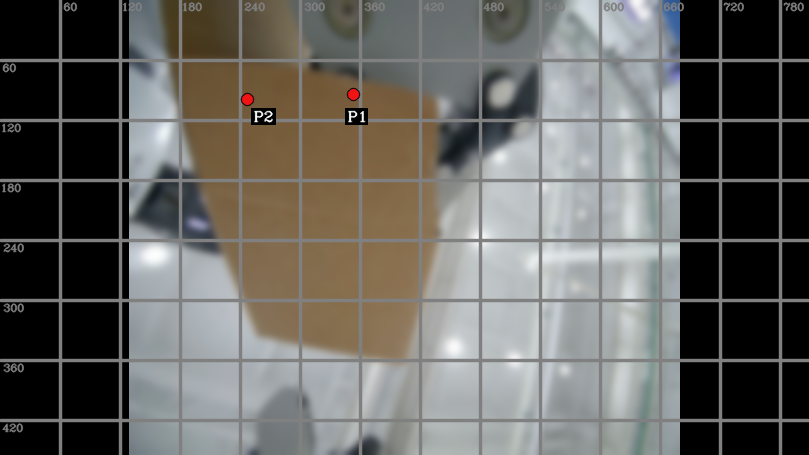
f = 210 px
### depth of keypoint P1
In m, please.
0.056 meters

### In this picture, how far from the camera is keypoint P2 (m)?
0.054 meters

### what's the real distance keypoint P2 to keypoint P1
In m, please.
0.031 meters

